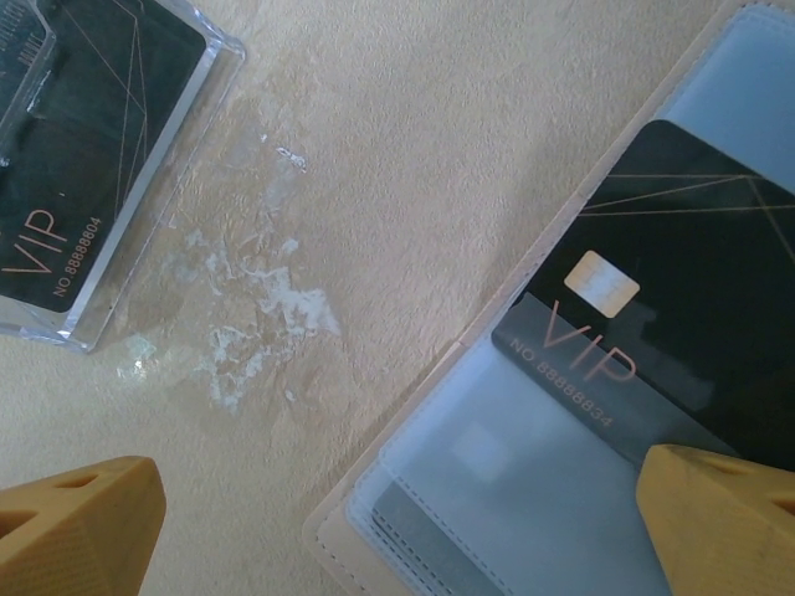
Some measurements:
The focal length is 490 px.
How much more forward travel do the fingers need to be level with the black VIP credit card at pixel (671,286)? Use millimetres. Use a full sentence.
The forward distance from the fingertips along the gripper's pointing direction to the black VIP credit card at pixel (671,286) is 19 mm.
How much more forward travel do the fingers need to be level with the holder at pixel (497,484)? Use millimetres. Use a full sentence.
The forward distance from the fingertips along the gripper's pointing direction to the holder at pixel (497,484) is 7 mm.
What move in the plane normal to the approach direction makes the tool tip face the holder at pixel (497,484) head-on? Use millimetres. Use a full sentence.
In its own frame, the gripper should go toward the holder at pixel (497,484) by 22 mm to the right and 11 mm down.
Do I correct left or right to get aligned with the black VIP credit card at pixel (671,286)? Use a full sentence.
Relative to my fingers, the black VIP credit card at pixel (671,286) is on my right.
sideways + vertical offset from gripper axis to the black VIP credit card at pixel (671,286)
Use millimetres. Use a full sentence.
The sideways and vertical offset from the gripper's axis to the black VIP credit card at pixel (671,286) is 55 mm to the right and 31 mm up.
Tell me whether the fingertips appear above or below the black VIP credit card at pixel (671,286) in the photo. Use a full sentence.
In the photo, the fingertips are below the black VIP credit card at pixel (671,286).
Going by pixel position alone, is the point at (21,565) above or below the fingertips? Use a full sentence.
In the picture, the point at (21,565) is below the fingertips.
